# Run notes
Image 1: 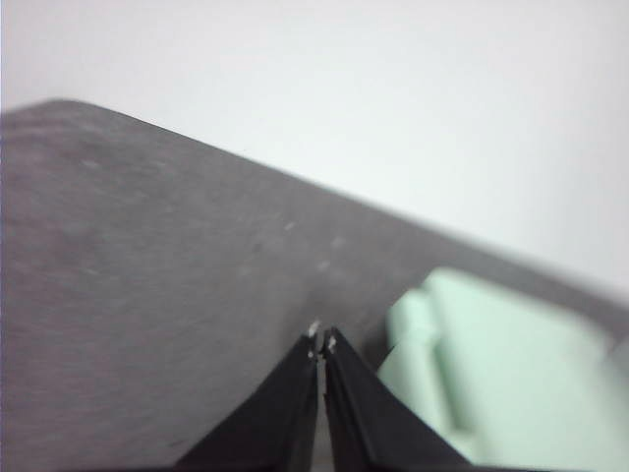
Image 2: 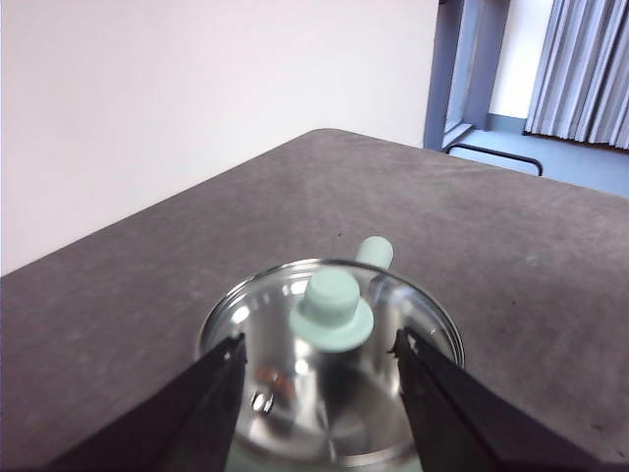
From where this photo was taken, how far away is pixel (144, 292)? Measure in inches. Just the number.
21
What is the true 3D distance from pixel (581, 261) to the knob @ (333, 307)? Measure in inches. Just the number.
19
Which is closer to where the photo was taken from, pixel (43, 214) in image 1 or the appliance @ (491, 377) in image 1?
appliance @ (491, 377) in image 1
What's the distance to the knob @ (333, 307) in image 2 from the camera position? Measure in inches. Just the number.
10
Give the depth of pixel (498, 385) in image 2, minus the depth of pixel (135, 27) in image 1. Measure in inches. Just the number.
-8
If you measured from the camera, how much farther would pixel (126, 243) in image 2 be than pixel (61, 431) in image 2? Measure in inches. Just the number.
10
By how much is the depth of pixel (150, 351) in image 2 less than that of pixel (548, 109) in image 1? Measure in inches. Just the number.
9
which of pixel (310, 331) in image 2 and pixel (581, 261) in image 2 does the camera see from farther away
pixel (581, 261) in image 2
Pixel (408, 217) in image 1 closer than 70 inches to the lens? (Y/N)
Y
